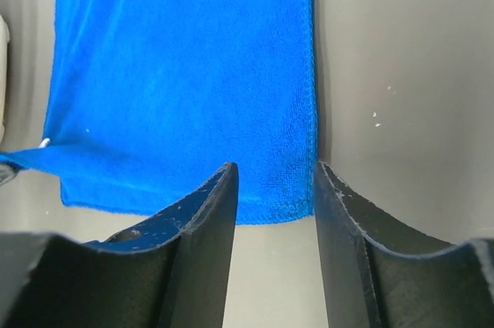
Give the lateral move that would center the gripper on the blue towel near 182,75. 2.7 in left
